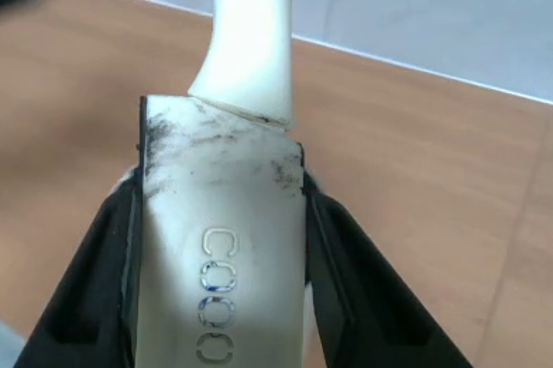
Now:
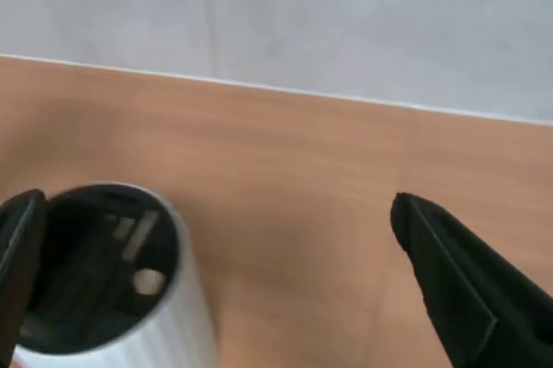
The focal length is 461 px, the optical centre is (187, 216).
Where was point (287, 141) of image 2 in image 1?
[398, 121]
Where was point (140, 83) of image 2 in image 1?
hidden
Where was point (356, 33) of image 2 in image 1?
[509, 9]
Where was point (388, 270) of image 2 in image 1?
[506, 279]
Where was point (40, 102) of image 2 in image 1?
[131, 43]
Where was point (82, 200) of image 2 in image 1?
hidden
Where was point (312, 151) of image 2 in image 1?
[426, 136]
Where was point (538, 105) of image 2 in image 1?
out of view
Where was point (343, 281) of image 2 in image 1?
[453, 283]
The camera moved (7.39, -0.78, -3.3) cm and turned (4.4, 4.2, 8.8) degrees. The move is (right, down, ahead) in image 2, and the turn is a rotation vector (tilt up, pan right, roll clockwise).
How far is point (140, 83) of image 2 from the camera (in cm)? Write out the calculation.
Match in image 1: hidden, so can't triangulate
Depth ≈ 81.4 cm
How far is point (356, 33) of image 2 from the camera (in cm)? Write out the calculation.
Match in image 1: (509, 9)
Lens distortion: too large to triangulate
Depth ≈ 61.0 cm
